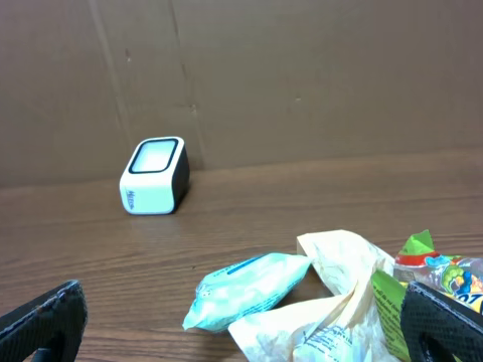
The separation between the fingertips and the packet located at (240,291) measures 20.0 centimetres.
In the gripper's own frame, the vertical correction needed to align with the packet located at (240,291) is 13.6 centimetres down.
